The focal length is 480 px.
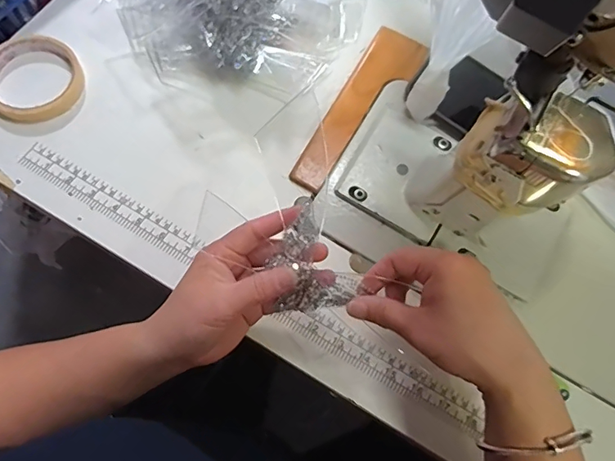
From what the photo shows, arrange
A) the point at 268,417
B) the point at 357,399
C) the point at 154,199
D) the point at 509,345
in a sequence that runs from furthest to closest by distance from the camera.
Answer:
the point at 268,417
the point at 154,199
the point at 357,399
the point at 509,345

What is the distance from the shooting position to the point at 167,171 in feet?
1.48

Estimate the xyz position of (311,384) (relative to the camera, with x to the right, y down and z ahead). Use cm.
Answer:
(0.5, 20.7, 64.1)

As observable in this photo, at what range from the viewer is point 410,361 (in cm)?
41.0

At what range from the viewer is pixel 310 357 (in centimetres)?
40.6

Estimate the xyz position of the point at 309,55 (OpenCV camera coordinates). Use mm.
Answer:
(2, -184, 502)

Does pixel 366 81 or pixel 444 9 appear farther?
pixel 366 81

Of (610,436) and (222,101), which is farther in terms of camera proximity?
(222,101)

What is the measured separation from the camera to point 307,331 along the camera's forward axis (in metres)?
0.41

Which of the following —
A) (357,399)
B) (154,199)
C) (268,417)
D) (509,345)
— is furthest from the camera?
(268,417)

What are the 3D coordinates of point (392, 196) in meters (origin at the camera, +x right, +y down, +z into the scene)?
(0.079, -0.031, 0.441)

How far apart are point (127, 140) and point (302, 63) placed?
193 mm

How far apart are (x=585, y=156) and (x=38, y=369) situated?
39.0 centimetres

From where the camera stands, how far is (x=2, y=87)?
0.46m

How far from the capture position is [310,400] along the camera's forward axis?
636mm

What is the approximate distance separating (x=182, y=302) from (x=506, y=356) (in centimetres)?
21.4

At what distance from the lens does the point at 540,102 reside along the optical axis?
0.25m

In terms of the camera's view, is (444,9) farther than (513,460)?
Yes

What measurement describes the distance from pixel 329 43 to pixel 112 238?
29.9 centimetres

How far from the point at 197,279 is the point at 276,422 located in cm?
35.7

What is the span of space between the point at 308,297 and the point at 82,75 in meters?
0.32

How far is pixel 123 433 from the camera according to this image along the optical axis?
0.28m

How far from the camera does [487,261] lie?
0.45 m
